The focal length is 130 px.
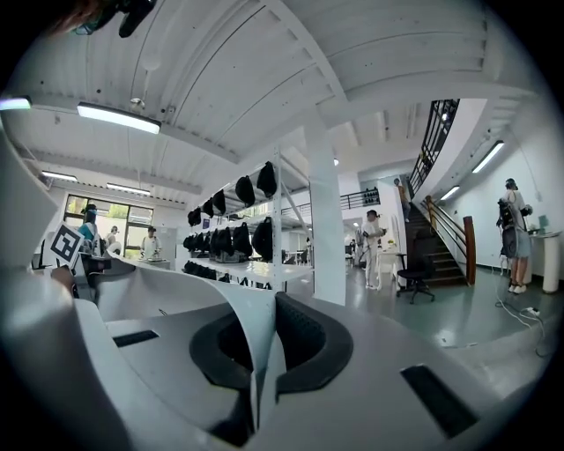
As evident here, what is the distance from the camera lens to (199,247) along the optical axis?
4.961 ft

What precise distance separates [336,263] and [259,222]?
2.286ft

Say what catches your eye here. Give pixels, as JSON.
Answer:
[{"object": "sheet", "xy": [177, 296]}]

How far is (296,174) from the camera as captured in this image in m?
1.16

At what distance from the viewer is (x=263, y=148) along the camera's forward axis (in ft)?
5.85

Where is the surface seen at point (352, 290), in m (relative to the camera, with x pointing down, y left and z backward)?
(1.298, -1.487, -2.376)

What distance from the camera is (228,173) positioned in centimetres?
244.5

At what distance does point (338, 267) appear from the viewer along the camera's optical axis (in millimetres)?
1032

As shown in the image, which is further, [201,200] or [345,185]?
[345,185]

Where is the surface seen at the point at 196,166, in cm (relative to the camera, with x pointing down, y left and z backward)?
(-125.4, 173.0, -236.1)

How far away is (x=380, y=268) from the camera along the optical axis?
7.207 ft

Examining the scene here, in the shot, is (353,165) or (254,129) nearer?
(254,129)

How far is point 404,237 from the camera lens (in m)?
2.01

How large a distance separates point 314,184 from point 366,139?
6.24 m

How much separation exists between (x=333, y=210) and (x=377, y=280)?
2608 millimetres

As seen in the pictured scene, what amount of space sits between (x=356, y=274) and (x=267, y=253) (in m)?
3.99

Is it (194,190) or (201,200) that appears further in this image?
(201,200)

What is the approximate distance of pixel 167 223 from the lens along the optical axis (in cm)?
374.1
